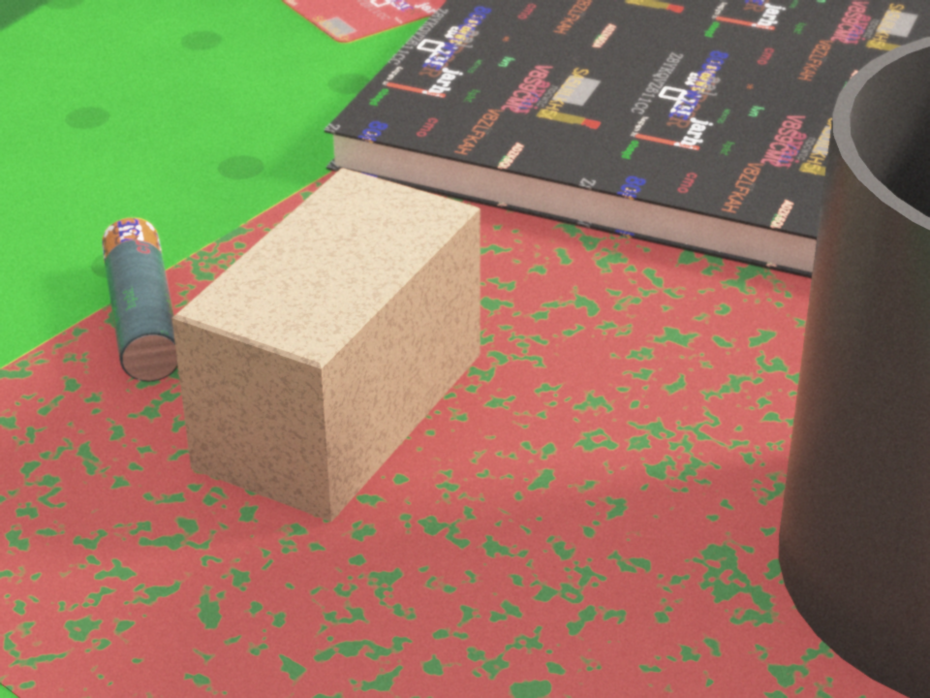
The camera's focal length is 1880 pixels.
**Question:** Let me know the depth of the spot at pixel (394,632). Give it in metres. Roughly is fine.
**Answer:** ~0.37 m

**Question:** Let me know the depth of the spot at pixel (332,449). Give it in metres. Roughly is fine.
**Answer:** ~0.39 m

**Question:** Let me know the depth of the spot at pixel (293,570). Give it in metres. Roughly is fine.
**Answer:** ~0.39 m

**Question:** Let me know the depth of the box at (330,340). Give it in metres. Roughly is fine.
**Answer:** ~0.38 m

